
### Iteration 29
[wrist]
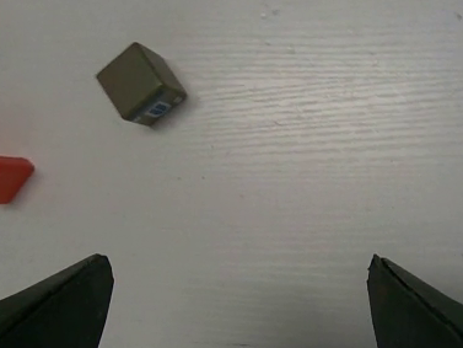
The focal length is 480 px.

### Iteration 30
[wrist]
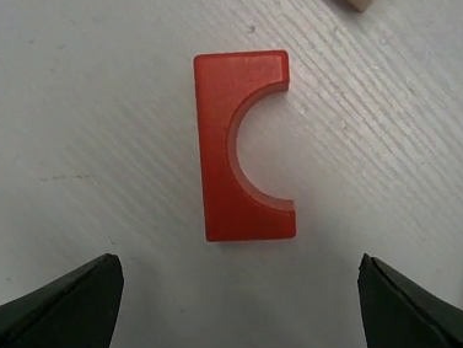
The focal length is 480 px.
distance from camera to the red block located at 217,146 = 152 millimeters.
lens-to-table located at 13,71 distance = 187 millimeters.
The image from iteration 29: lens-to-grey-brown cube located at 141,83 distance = 245 millimeters.
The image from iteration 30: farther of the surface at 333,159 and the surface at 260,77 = The surface at 333,159.
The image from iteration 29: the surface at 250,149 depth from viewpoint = 257 millimeters.
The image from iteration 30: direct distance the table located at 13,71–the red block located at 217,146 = 89 millimeters.
